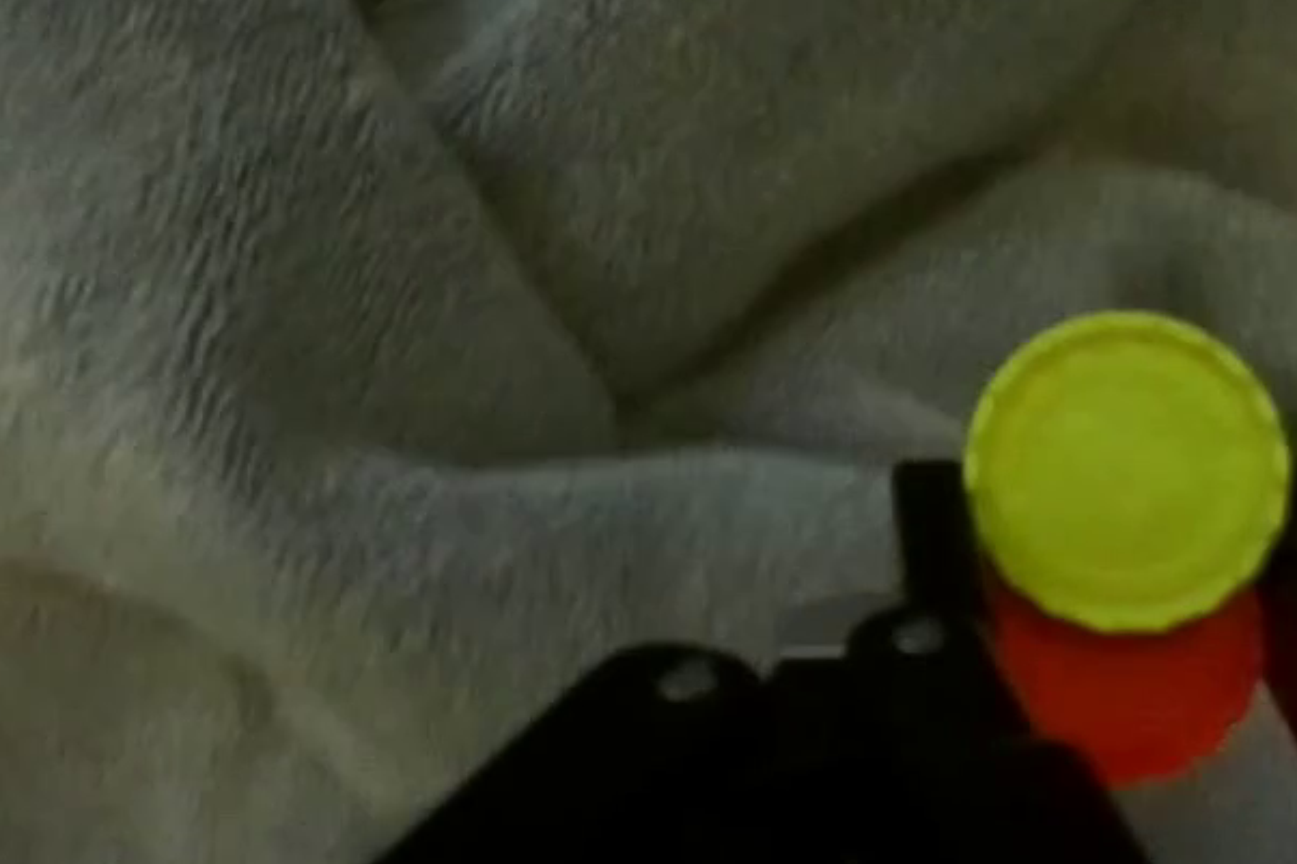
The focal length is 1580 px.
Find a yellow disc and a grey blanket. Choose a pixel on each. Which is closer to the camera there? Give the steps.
Yellow disc: pixel (1125, 438), depth ≈ 16.2 cm
Grey blanket: pixel (253, 233), depth ≈ 21.4 cm
Compare the depths: 16.2 < 21.4
Closer: yellow disc
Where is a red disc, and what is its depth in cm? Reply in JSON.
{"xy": [1134, 697], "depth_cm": 16.2}
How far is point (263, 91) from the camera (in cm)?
21.4
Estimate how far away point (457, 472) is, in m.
0.216
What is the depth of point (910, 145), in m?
0.241
